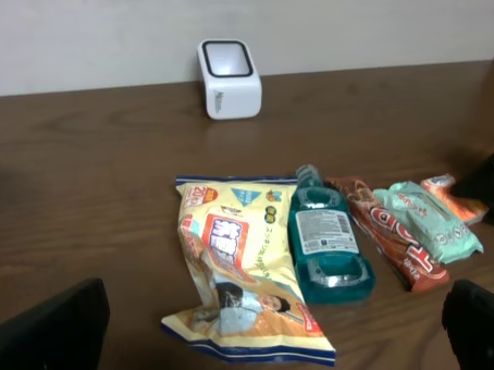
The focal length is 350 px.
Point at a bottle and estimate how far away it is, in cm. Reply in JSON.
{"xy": [335, 276], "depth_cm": 32.8}
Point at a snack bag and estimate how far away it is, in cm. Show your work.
Position in the image: (422, 273)
Edge pixels: (333, 178), (433, 285)
Apparent span = sqrt((433 - 333)**2 + (285 - 178)**2) = 146 px
Physical span ~ 16.5 cm
Distance from the camera = focal length * physical span / apparent span = 350 * 16.5 / 146 = 39.6 cm
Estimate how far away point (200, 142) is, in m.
0.511
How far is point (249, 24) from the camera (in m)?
0.630
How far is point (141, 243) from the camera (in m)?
0.366
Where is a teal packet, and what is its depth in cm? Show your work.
Position in the image: (435, 226)
Edge pixels: (394, 184), (465, 257)
Apparent span = sqrt((465 - 394)**2 + (257 - 184)**2) = 102 px
Physical span ~ 12.0 cm
Distance from the camera = focal length * physical span / apparent span = 350 * 12.0 / 102 = 41.2 cm
